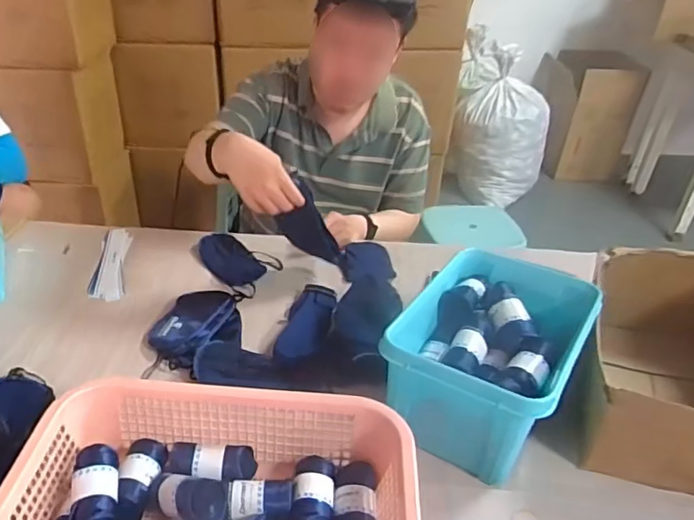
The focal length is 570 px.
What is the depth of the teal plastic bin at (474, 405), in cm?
72.5
